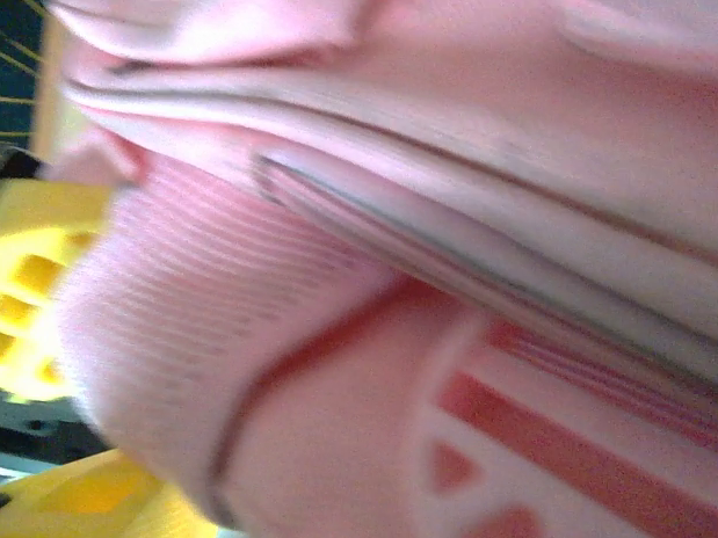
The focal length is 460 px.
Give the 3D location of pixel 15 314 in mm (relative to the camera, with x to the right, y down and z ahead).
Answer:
(-94, 12, 124)

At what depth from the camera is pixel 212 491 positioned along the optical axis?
0.075m

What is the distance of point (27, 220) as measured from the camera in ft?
0.397

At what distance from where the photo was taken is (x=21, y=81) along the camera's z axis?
44.9 centimetres

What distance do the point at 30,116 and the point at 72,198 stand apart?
0.428 meters

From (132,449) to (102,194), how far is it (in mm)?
87

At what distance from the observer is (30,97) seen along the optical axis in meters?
0.455

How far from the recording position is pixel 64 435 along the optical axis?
0.154 metres

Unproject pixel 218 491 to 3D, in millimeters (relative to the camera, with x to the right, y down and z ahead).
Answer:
(-23, 37, 76)

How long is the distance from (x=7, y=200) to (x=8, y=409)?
6.5 centimetres

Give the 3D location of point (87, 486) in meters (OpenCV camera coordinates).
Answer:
(-0.043, 0.034, 0.071)

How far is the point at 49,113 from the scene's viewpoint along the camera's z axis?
465 millimetres

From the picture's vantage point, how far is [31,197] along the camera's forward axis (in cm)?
13.0

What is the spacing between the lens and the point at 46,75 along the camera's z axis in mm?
461

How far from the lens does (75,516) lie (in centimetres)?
6.0

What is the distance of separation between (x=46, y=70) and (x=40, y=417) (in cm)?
45.2
